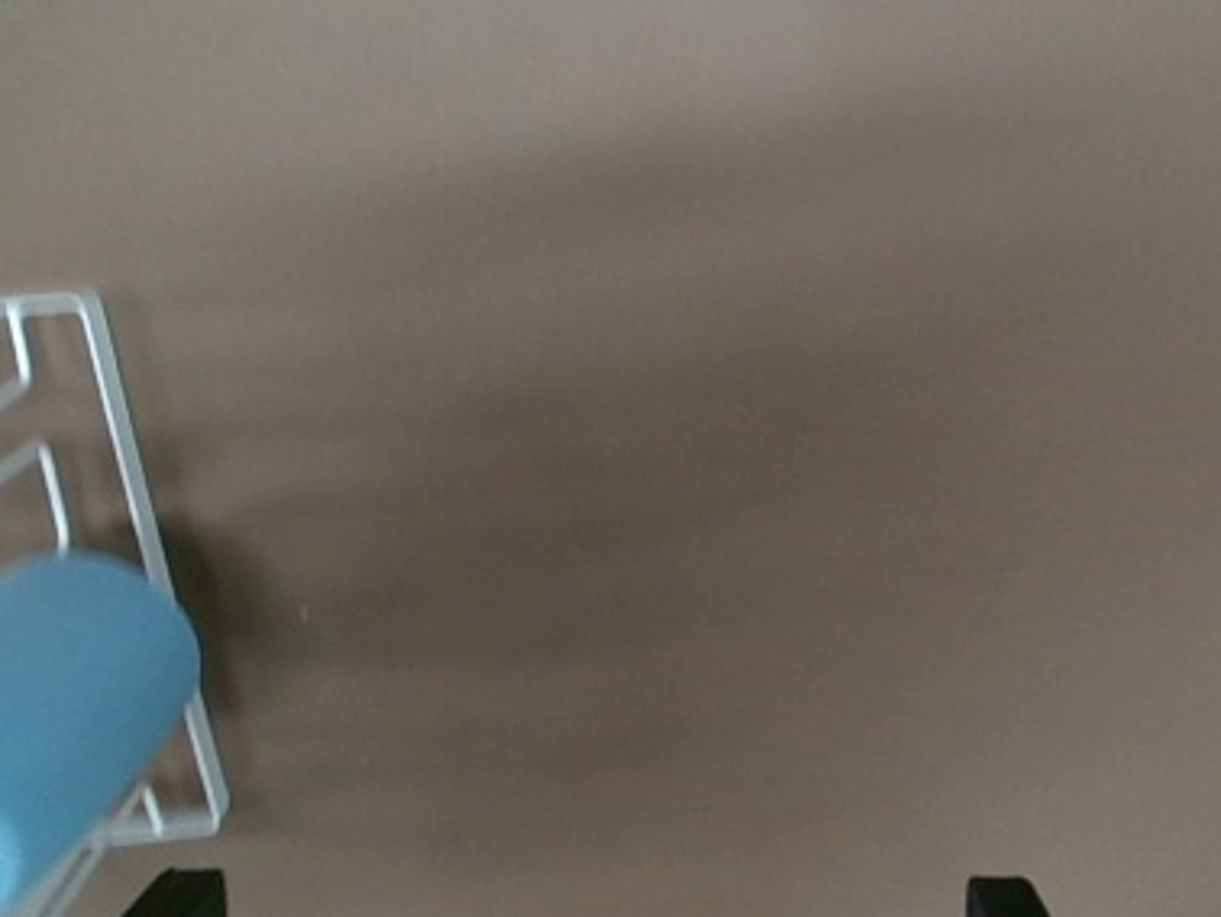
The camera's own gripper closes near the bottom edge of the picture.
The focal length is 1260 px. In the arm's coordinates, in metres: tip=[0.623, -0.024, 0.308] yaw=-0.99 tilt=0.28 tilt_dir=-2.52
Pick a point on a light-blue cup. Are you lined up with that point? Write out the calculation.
Light-blue cup: pixel (50, 692)
Where the gripper would land: (639, 283)
Offset right in the image ≈ -0.185 m
Offset up in the image ≈ -0.096 m
Image right, in the arm's axes = (cos(yaw), sin(yaw)) = (cos(-0.99), sin(-0.99)) = (0.549, -0.836)
Image up, in the arm's axes = (-sin(yaw), cos(yaw)) = (0.836, 0.549)
Move = offset right × image right + offset up × image up = -0.185 × (0.549, -0.836) + (-0.096) × (0.836, 0.549) = (-0.182, 0.102) m
Target = tip + move = (0.623, -0.024) + (-0.182, 0.102) = (0.441, 0.078) m
Distance to move = √((-0.182)² + 0.102²) = 0.209 m
Lined up (within 0.02 m)? 0.209 ≥ 0.02, so no
